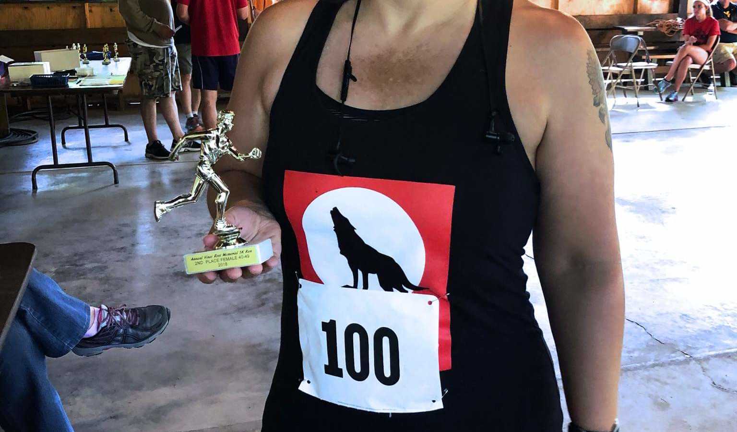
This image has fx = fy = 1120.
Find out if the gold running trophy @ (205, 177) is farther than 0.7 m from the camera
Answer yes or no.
yes
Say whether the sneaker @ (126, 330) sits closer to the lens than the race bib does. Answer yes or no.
no
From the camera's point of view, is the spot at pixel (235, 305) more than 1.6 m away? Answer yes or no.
yes
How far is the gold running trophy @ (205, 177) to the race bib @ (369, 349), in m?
0.30
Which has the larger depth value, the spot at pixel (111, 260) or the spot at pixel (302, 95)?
spot at pixel (111, 260)
